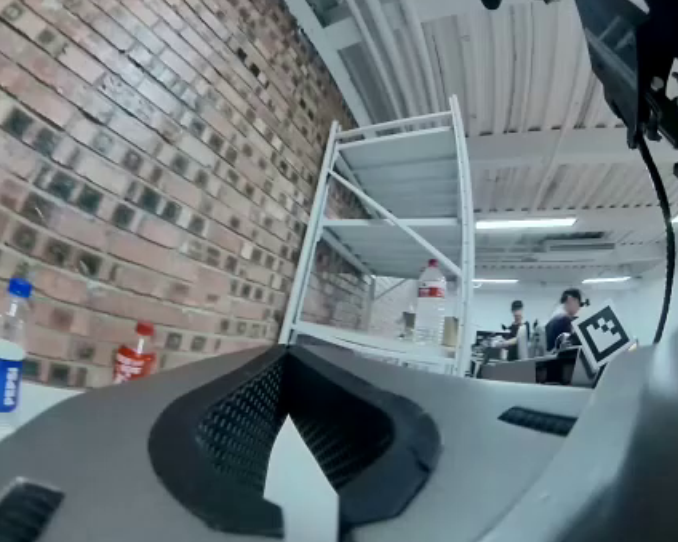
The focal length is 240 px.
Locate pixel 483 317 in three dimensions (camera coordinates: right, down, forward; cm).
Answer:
(333.8, 115.4, 547.7)

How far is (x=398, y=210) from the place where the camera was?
169.6 centimetres

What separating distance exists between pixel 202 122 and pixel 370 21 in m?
1.249

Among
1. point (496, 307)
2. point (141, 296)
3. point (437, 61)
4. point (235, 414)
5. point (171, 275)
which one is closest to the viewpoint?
point (235, 414)

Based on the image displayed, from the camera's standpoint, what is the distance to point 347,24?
0.989 metres

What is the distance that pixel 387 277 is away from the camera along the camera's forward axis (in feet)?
6.149

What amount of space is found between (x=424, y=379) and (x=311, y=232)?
92.3 centimetres

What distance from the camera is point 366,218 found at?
1.755 meters

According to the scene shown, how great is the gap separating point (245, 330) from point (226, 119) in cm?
69.3

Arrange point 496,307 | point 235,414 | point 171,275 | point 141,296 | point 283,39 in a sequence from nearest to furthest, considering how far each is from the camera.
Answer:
point 235,414 → point 141,296 → point 171,275 → point 283,39 → point 496,307

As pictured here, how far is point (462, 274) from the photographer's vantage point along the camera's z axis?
0.720 m

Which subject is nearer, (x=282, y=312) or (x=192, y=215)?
(x=192, y=215)

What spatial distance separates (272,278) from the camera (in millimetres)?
878

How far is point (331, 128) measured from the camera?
3.577 ft

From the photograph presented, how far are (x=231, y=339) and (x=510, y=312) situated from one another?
6.141 metres

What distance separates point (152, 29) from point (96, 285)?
66.2 cm

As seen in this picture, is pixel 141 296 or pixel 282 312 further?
pixel 282 312

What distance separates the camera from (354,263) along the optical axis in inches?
59.51

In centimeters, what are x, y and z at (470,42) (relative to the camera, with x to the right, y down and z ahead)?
(108.1, -158.7, 122.9)

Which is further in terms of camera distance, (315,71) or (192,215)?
(315,71)

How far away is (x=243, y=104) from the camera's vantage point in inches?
24.88

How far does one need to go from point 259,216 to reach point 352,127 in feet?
3.562

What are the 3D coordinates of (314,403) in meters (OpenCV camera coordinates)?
(-0.008, 0.053, 0.094)
